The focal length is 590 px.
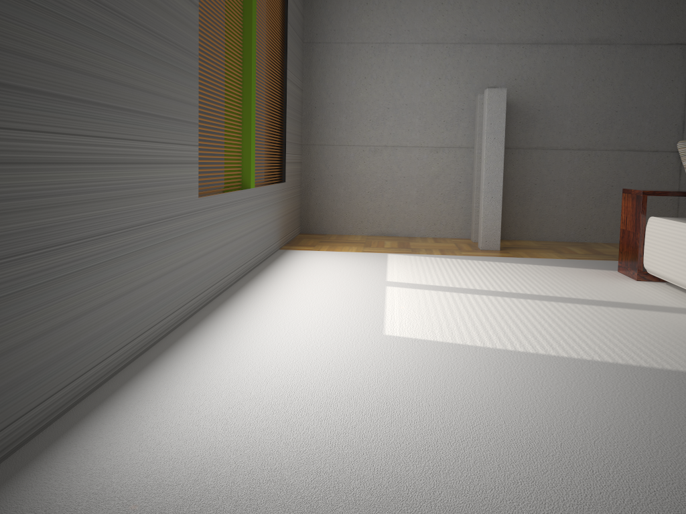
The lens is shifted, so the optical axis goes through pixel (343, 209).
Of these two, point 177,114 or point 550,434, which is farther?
point 177,114

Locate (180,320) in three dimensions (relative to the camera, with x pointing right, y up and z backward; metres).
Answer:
(-0.87, -0.59, -3.16)

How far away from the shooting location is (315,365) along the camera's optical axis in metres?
2.58

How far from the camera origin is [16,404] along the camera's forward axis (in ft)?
5.82

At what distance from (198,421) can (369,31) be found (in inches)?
230

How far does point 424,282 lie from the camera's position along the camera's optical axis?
446cm

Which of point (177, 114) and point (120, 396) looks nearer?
point (120, 396)

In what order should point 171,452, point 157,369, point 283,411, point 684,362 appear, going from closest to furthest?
point 171,452, point 283,411, point 157,369, point 684,362

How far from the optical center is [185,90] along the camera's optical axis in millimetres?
3142

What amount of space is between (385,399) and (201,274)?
5.38 ft

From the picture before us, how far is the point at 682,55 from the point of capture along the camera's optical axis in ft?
22.2

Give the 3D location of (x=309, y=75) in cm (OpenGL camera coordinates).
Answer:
(-41, 161, -714)

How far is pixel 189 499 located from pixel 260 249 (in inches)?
141

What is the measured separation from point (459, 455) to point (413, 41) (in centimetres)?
590

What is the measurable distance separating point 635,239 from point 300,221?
383cm

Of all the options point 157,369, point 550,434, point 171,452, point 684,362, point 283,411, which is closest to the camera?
point 171,452

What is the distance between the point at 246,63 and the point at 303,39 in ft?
8.77

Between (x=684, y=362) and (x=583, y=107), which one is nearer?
(x=684, y=362)

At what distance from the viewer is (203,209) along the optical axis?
349 cm

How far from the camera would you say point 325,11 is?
7067mm

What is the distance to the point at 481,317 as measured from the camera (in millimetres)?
3455

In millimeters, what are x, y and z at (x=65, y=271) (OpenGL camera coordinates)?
(-948, -211, -2021)

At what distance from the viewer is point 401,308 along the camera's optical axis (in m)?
3.62
